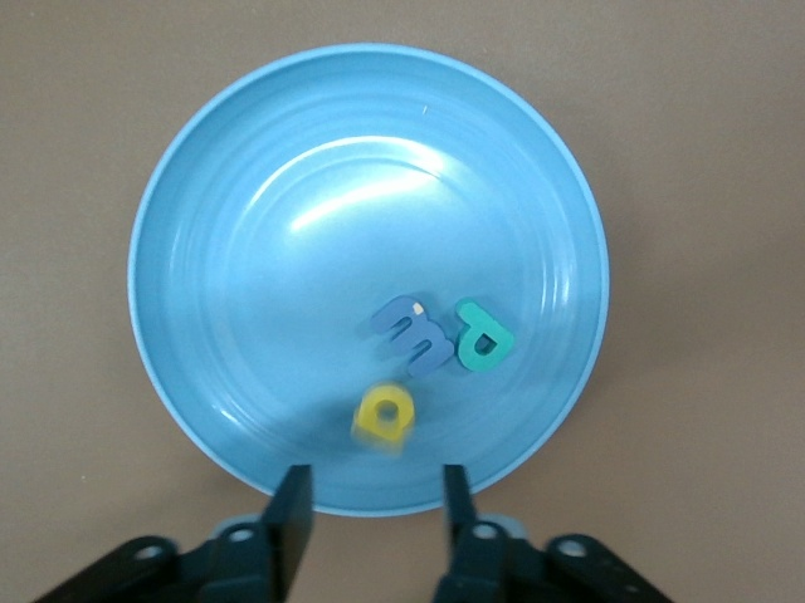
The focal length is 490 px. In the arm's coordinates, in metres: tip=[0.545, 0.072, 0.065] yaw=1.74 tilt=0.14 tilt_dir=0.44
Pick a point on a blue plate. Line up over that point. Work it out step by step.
Blue plate: at (253, 189)
Spot straight below the gripper: (378, 414)
Gap right in the picture ≈ -0.051 m
Gap up in the picture ≈ 0.101 m
Picture right, in the arm's axes = (cos(yaw), sin(yaw)) = (cos(1.74), sin(1.74)) = (-0.168, 0.986)
Picture up, in the arm's axes = (-sin(yaw), cos(yaw)) = (-0.986, -0.168)
Move = gap right × picture right + gap up × picture up = -0.051 × (-0.168, 0.986) + 0.101 × (-0.986, -0.168) = (-0.091, -0.067) m
Goal = tip + move = (0.545, 0.072) + (-0.091, -0.067) = (0.454, 0.005) m
Distance to move = √((-0.091)² + (-0.067)²) = 0.113 m
Lined up already (within 0.02 m)? 0.113 ≥ 0.02, so no
